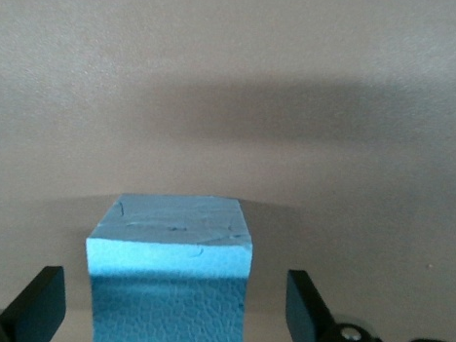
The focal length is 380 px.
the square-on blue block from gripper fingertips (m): 0.046
